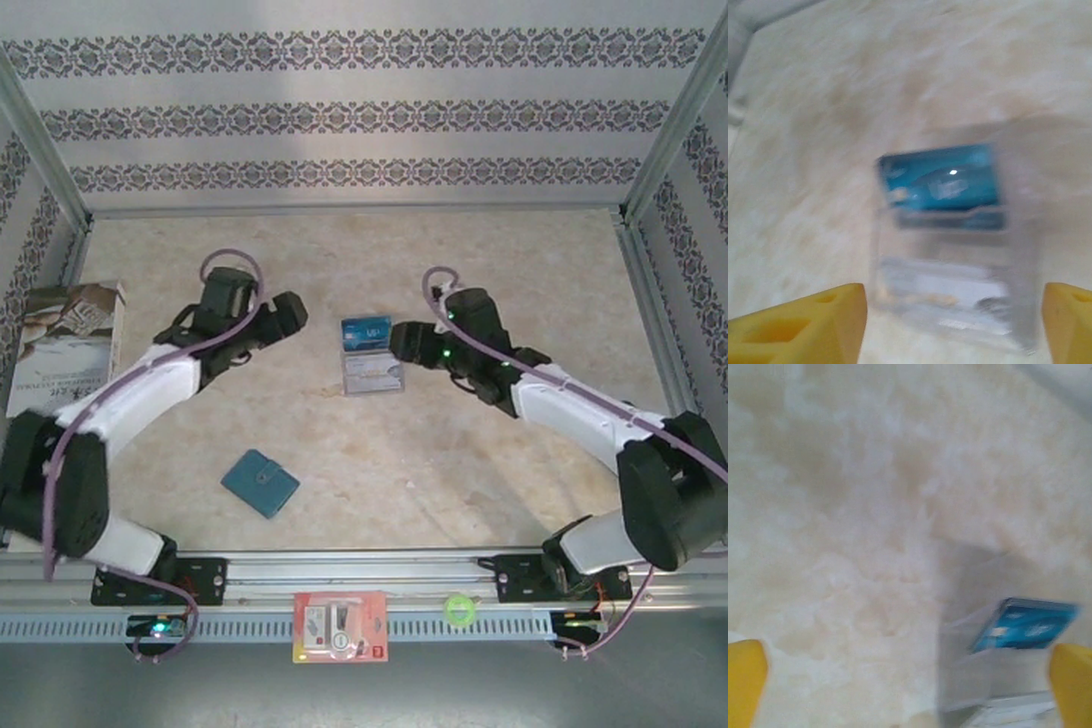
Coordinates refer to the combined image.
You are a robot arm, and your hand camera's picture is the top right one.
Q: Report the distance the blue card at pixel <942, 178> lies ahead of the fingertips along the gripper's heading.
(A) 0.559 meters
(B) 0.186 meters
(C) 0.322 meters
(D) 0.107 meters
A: D
